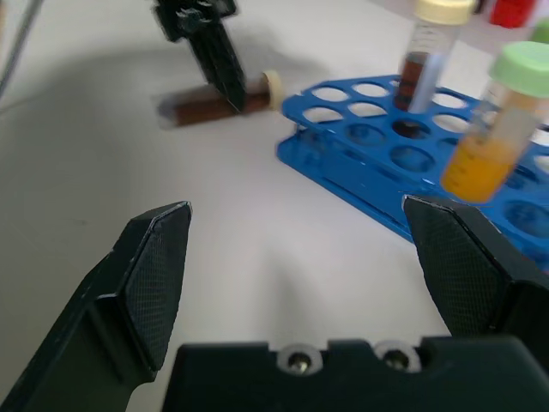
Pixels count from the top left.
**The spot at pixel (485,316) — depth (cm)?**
The camera is 6.6 centimeters from the spot at pixel (485,316).

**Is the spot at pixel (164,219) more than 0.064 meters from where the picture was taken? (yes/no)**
Yes

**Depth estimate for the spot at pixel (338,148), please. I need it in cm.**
I'd estimate 22.5 centimeters.

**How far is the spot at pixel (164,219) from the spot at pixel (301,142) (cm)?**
That's roughly 18.7 centimeters.

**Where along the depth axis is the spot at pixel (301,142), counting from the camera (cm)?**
Its depth is about 25.6 centimeters.

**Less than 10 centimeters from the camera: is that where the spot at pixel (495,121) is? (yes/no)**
No

